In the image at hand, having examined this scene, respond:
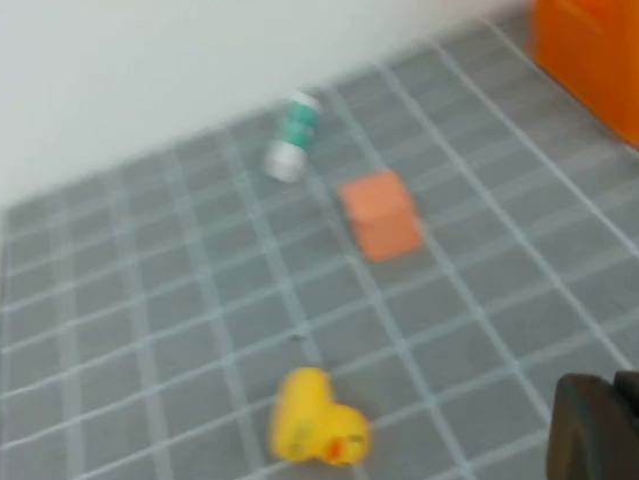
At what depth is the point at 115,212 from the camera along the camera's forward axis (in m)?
0.546

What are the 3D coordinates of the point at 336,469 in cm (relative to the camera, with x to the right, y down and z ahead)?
(0.9, 11.8, 35.8)

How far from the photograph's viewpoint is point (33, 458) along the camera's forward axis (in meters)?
0.405

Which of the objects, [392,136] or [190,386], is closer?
[190,386]

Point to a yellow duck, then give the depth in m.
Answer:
(313,420), 0.347 m

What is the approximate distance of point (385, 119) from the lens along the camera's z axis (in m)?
0.551

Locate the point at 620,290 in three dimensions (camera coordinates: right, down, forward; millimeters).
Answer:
(167, 28, 388)

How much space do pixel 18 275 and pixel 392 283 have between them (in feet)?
0.910

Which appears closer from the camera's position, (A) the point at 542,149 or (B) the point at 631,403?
(B) the point at 631,403

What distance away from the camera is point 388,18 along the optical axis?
588mm

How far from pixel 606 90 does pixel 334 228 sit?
0.660 ft

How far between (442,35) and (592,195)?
23.5cm

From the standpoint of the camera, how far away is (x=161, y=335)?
448 millimetres

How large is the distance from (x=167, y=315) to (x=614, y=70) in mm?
326

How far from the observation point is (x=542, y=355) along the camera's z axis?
0.376m

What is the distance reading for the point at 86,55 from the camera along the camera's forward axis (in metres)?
0.535

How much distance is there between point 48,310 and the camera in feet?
1.597

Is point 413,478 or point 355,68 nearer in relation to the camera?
point 413,478
